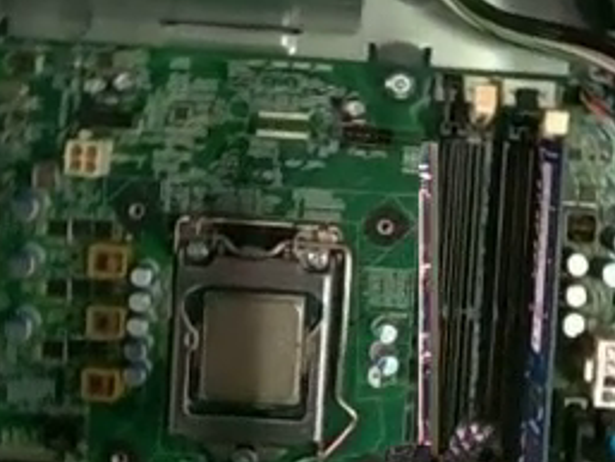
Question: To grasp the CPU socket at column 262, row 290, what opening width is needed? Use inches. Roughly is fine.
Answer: around 2 inches

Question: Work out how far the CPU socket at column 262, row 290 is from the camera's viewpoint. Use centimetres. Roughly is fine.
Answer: around 28 centimetres

